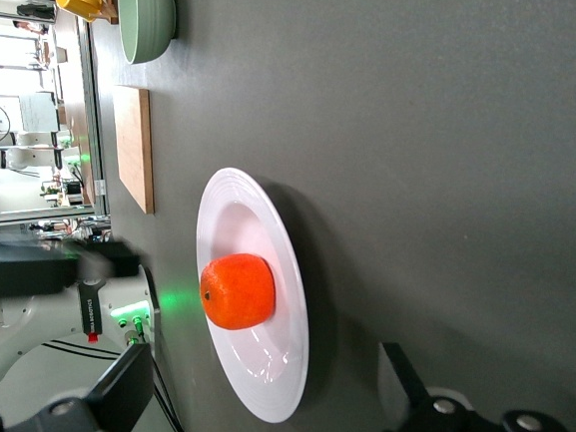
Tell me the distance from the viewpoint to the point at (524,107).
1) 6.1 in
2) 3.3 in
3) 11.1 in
1
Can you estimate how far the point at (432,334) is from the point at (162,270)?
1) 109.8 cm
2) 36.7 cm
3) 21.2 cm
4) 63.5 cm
4
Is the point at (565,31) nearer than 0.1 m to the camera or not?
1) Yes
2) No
2
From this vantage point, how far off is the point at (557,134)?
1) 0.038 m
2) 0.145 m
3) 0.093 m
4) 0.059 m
2
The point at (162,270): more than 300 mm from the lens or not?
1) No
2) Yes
2
